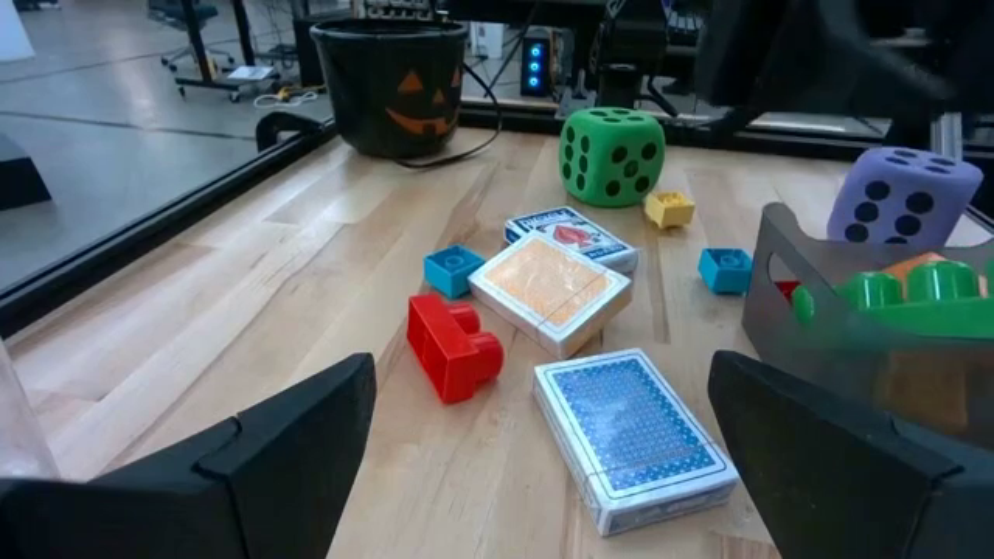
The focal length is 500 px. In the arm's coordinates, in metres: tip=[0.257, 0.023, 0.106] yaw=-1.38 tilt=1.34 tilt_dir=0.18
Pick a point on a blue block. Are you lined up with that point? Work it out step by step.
Blue block: at (451, 264)
Where the gripper would land if lowered straight down: below the image
Error right in the image ≈ -0.043 m
Error up in the image ≈ 0.229 m
Image right, in the arm's axes = (cos(yaw), sin(yaw)) = (cos(-1.38), sin(-1.38)) = (0.190, -0.982)
Image up, in the arm's axes = (-sin(yaw), cos(yaw)) = (0.982, 0.190)
Move = error right × image right + error up × image up = -0.043 × (0.190, -0.982) + 0.229 × (0.982, 0.190) = (0.217, 0.086) m
Goal = tip + move = (0.257, 0.023) + (0.217, 0.086) = (0.474, 0.109) m
Distance to move = √(0.217² + 0.086²) = 0.233 m
Lined up (within 0.02 m)? 0.233 ≥ 0.02, so no
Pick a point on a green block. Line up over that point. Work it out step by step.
Green block: at (943, 311)
Where the gripper would land if lowered straight down: below the image
Error right in the image ≈ 0.195 m
Error up in the image ≈ 0.105 m
Image right, in the arm's axes = (cos(yaw), sin(yaw)) = (cos(-1.38), sin(-1.38)) = (0.190, -0.982)
Image up, in the arm's axes = (-sin(yaw), cos(yaw)) = (0.982, 0.190)
Move = error right × image right + error up × image up = 0.195 × (0.190, -0.982) + 0.105 × (0.982, 0.190) = (0.140, -0.172) m
Goal = tip + move = (0.257, 0.023) + (0.140, -0.172) = (0.397, -0.149) m
Distance to move = √(0.140² + (-0.172)²) = 0.222 m
Lined up before moving (within 0.02 m)? 0.222 ≥ 0.02, so no
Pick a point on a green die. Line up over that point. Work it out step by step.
Green die: at (612, 142)
Where the gripper would land if lowered straight down: below the image
Error right in the image ≈ 0.094 m
Error up in the image ≈ 0.376 m
Image right, in the arm's axes = (cos(yaw), sin(yaw)) = (cos(-1.38), sin(-1.38)) = (0.190, -0.982)
Image up, in the arm's axes = (-sin(yaw), cos(yaw)) = (0.982, 0.190)
Move = error right × image right + error up × image up = 0.094 × (0.190, -0.982) + 0.376 × (0.982, 0.190) = (0.387, -0.021) m
Goal = tip + move = (0.257, 0.023) + (0.387, -0.021) = (0.644, 0.002) m
Distance to move = √(0.387² + (-0.021)²) = 0.388 m
Lined up before moving (within 0.02 m)? 0.388 ≥ 0.02, so no
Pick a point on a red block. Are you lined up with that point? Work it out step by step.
Red block: at (457, 350)
Where the gripper would land if lowered straight down: below the image
Error right in the image ≈ -0.031 m
Error up in the image ≈ 0.128 m
Image right, in the arm's axes = (cos(yaw), sin(yaw)) = (cos(-1.38), sin(-1.38)) = (0.190, -0.982)
Image up, in the arm's axes = (-sin(yaw), cos(yaw)) = (0.982, 0.190)
Move = error right × image right + error up × image up = -0.031 × (0.190, -0.982) + 0.128 × (0.982, 0.190) = (0.120, 0.055) m
Goal = tip + move = (0.257, 0.023) + (0.120, 0.055) = (0.377, 0.078) m
Distance to move = √(0.120² + 0.055²) = 0.132 m
Lined up (within 0.02 m)? 0.132 ≥ 0.02, so no
